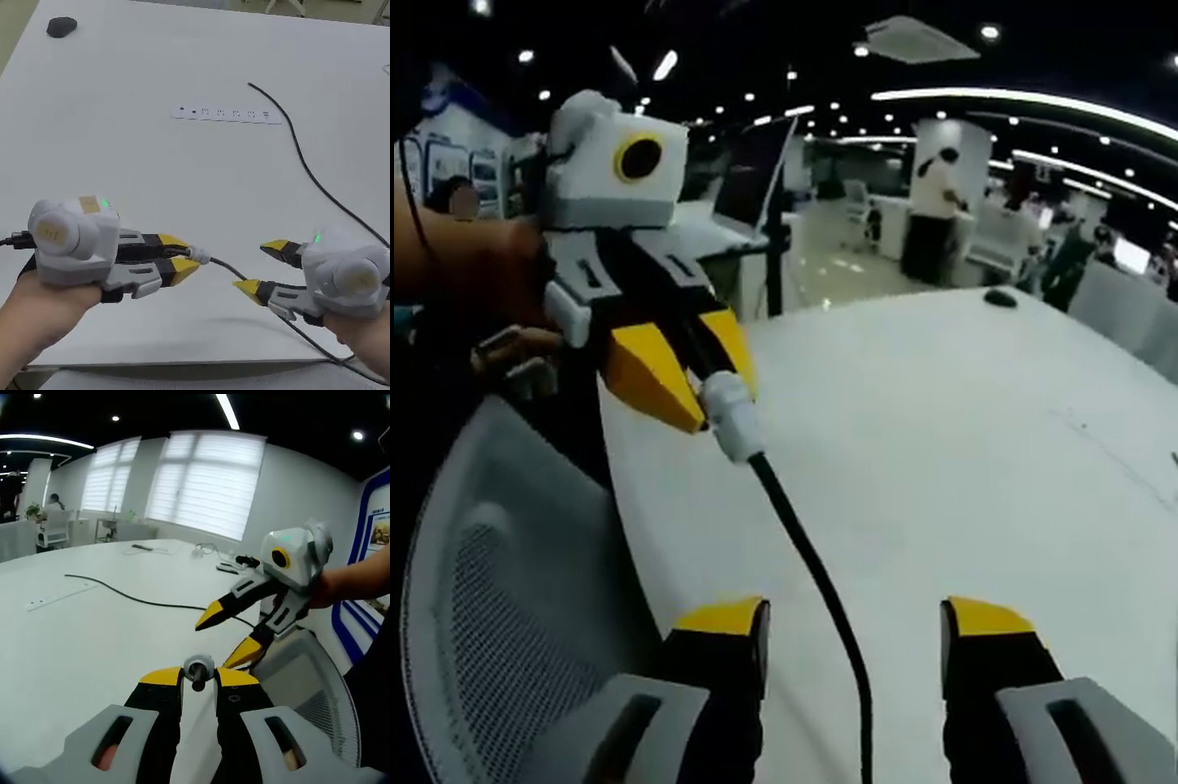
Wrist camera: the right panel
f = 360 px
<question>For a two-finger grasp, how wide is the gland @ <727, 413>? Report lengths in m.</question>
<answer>approx. 0.019 m</answer>
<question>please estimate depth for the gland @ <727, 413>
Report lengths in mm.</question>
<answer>approx. 129 mm</answer>
